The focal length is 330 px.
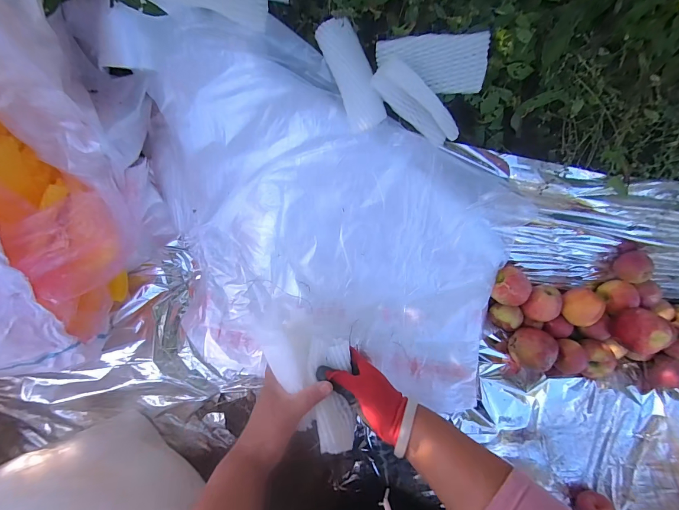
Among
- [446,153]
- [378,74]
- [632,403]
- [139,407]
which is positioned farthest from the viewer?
[632,403]

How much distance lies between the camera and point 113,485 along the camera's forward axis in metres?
0.423

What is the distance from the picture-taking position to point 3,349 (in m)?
0.458

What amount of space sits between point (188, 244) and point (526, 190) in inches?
24.57

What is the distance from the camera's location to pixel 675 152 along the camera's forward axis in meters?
0.524

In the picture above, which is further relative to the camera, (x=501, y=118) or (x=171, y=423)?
(x=171, y=423)

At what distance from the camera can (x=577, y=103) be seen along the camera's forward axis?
468 millimetres

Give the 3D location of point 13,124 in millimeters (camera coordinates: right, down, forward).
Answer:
(-400, -160, 404)

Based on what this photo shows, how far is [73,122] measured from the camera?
1.320ft

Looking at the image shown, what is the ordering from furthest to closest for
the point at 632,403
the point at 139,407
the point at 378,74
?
1. the point at 632,403
2. the point at 139,407
3. the point at 378,74

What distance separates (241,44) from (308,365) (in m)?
0.473

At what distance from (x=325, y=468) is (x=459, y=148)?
0.632m

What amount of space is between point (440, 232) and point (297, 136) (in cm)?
31.1

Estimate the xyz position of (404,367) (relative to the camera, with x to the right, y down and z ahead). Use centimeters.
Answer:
(12.3, 21.3, 62.4)

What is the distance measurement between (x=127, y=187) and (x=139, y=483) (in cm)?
42.8

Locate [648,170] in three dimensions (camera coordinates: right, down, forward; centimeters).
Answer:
(49.8, -13.6, 53.1)

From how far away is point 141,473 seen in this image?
45.5cm

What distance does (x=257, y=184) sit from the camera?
0.599 meters

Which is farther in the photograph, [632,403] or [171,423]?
[632,403]

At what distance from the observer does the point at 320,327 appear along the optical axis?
2.090 feet

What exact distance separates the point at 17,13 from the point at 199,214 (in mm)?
346

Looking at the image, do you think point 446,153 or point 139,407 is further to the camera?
point 139,407

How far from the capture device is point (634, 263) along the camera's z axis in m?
0.630
